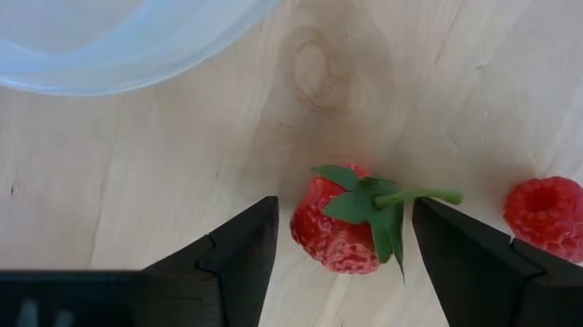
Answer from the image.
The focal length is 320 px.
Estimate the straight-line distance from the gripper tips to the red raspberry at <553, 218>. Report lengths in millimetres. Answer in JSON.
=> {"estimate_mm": 63}
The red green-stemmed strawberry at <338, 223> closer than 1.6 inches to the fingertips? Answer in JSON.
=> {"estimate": true}
